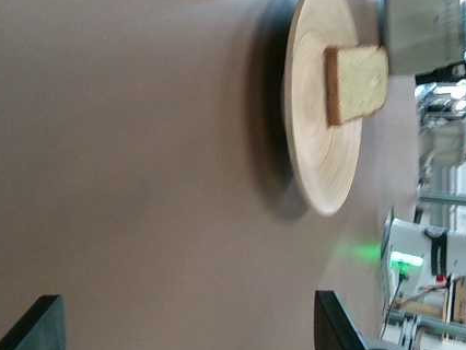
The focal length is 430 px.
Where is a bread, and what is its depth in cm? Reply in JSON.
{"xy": [356, 83], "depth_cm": 62.7}
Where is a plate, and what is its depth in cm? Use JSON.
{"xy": [313, 136], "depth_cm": 57.7}
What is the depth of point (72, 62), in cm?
25.9
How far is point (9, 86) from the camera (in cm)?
22.4
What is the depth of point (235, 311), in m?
0.441
